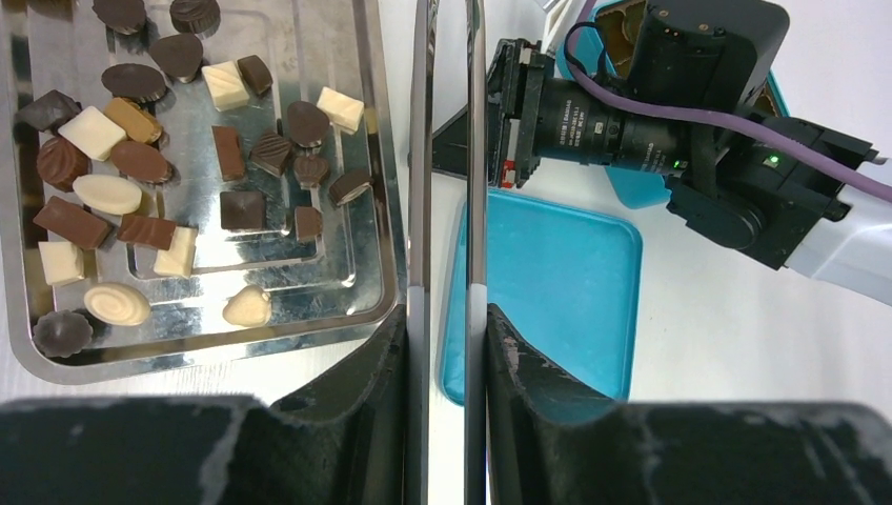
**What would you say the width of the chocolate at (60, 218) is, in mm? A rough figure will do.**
22

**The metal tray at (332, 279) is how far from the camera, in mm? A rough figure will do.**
358

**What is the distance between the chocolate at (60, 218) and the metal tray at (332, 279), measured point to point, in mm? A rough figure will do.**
177

